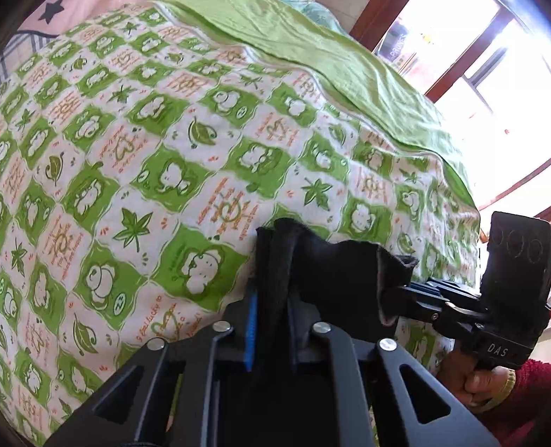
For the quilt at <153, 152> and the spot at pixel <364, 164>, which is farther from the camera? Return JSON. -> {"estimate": "spot at pixel <364, 164>"}
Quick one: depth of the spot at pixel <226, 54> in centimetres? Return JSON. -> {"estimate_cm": 19.7}
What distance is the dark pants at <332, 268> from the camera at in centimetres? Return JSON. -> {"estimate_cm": 13.0}
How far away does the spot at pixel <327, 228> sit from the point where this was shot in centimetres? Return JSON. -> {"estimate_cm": 15.7}
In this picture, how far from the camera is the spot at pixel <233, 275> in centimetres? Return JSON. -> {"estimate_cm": 12.8}
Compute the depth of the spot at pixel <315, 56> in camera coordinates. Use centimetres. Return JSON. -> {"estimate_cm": 26.0}
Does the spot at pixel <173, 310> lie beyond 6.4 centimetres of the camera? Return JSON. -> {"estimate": true}
